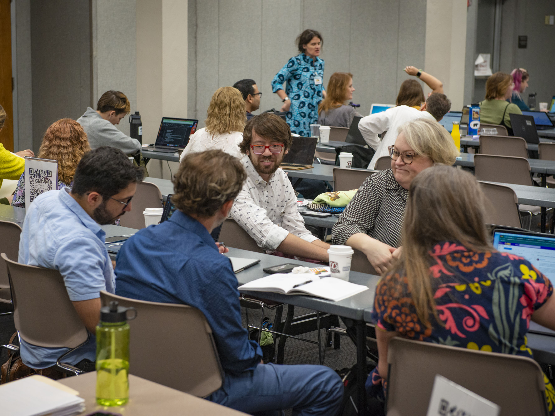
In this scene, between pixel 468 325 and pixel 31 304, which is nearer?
pixel 468 325

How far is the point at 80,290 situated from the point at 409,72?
5657 mm

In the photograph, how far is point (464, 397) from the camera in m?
1.04

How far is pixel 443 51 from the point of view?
10.4 metres

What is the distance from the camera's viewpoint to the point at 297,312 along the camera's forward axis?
4.22 meters

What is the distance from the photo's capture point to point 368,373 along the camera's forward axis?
8.56ft

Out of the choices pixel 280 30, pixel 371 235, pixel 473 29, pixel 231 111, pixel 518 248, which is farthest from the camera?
pixel 473 29

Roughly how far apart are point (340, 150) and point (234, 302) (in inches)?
179

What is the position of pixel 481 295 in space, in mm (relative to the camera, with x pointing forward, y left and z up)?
(1500, -481, -206)

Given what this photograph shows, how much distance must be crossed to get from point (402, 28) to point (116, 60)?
5.59 meters

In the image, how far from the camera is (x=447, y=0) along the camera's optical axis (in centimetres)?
1023

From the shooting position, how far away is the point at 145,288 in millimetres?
1803

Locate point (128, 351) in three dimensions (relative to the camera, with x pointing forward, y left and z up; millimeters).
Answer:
(1308, 307, -294)

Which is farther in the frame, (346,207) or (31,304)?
(346,207)

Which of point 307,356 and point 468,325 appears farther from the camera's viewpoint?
point 307,356

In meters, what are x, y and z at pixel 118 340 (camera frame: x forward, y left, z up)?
(1.28, 0.32, -0.27)

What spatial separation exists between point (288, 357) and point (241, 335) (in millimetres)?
1724

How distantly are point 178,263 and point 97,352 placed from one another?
0.46 metres

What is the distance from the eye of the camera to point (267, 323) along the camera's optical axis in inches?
131

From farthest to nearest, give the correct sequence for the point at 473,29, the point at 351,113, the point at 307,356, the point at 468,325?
the point at 473,29 > the point at 351,113 > the point at 307,356 > the point at 468,325

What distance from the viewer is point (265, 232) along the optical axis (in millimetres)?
2881

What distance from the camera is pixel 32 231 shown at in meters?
2.18

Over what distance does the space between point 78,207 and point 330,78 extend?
5.75 meters
